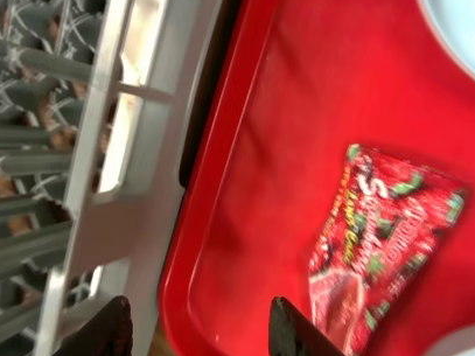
Suppose the right side of the image were blacked out. Would the red snack wrapper be hidden?
Yes.
To measure how far the red snack wrapper is from the gripper, holding the tape's zero end at the red snack wrapper, which way would the tape run as seen from the camera, right or left?
Left.
If the photo were flipped horizontally, which side would the red tray @ (x=341, y=77) be on, right or left?
Left.
